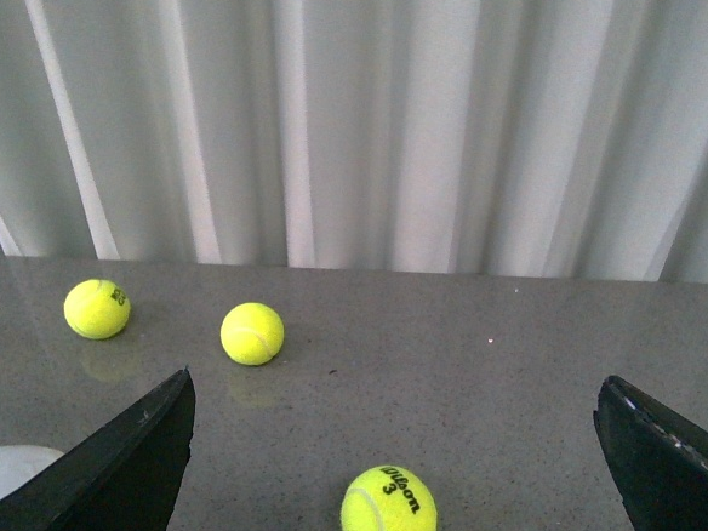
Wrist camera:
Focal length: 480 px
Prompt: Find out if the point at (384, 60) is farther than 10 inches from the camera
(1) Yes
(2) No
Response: (1)

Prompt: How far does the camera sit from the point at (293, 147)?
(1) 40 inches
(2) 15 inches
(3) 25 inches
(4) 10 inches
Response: (3)

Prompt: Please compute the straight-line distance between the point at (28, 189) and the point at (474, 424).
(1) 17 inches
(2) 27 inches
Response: (2)

